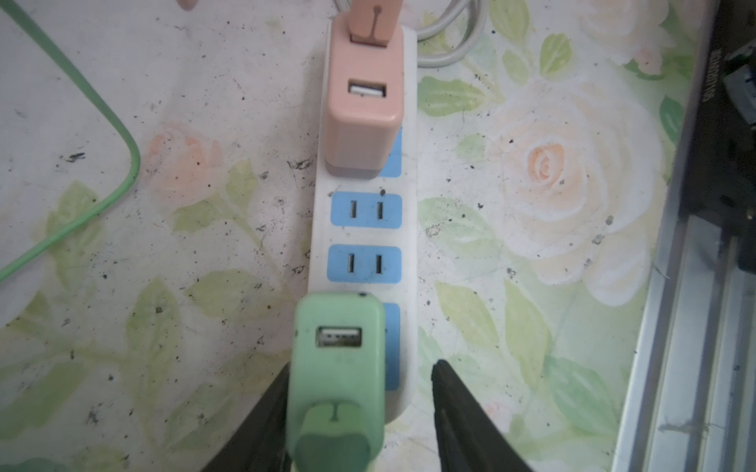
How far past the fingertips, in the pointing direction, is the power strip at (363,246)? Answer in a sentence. Ignoring sideways offset, the power strip is ahead of the fingertips along the approach axis by 0.03 m.
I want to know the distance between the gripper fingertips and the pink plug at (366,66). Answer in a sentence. The distance separating the pink plug from the fingertips is 0.10 m.
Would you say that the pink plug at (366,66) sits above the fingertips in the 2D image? Yes.
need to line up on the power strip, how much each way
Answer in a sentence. Lining up the fingers on the power strip means moving them 0.00 m to the left and 0.03 m up.
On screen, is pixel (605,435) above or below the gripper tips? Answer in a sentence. Pixel (605,435) appears below the gripper tips in the image.
